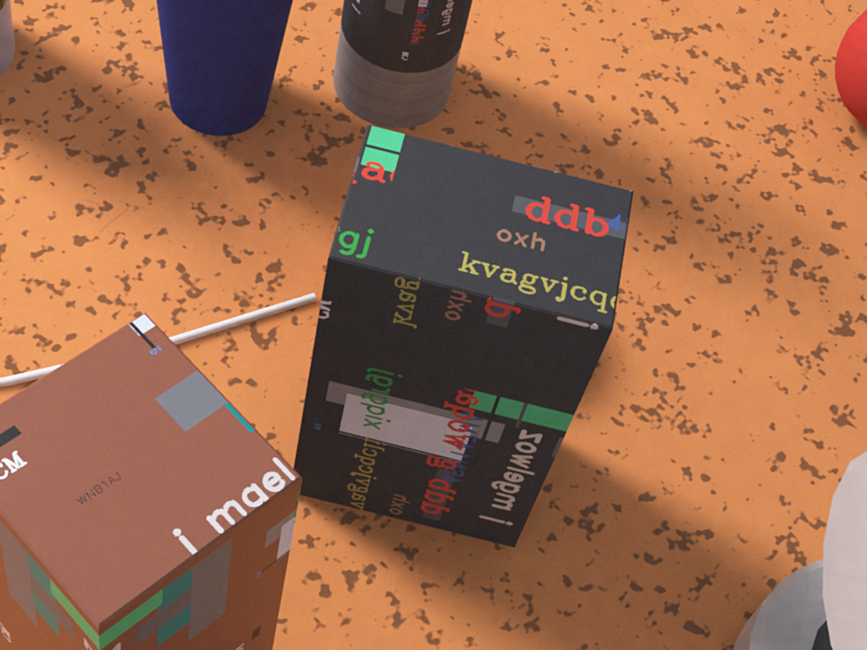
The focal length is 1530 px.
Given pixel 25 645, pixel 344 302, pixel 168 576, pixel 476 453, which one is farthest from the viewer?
pixel 476 453

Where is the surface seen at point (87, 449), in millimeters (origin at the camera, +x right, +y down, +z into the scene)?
(-95, 34, 422)

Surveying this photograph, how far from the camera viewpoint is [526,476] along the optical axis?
1.945 feet

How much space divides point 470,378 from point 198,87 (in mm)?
242

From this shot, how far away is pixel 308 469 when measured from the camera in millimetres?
621

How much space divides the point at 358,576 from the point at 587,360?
0.159 metres

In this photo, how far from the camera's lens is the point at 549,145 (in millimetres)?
772

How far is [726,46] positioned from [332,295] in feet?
1.286

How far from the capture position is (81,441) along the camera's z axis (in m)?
0.423

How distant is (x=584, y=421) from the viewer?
0.683m

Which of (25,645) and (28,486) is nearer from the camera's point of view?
(28,486)

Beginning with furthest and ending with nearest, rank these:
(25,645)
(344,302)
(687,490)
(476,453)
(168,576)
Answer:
(687,490), (476,453), (344,302), (25,645), (168,576)

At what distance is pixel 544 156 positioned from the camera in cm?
76.7

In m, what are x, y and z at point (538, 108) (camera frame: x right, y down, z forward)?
(0.053, -0.111, 0.785)

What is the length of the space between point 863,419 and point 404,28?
0.911 ft

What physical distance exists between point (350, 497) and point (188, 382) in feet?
0.673

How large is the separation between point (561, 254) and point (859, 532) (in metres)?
0.140

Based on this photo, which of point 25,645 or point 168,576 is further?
point 25,645

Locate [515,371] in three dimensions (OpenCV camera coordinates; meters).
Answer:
(0.029, 0.016, 0.537)

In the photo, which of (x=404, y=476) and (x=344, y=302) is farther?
(x=404, y=476)

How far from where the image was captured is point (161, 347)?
44.4 centimetres

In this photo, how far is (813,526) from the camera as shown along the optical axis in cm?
67.1

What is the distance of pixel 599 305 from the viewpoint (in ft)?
1.674
